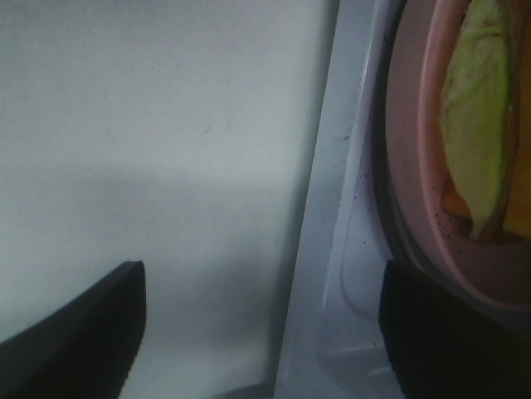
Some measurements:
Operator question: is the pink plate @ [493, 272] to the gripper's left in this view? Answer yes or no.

no

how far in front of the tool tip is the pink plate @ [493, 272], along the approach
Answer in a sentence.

The remaining forward travel before the fingers are even with the pink plate @ [493, 272] is 7.5 centimeters.

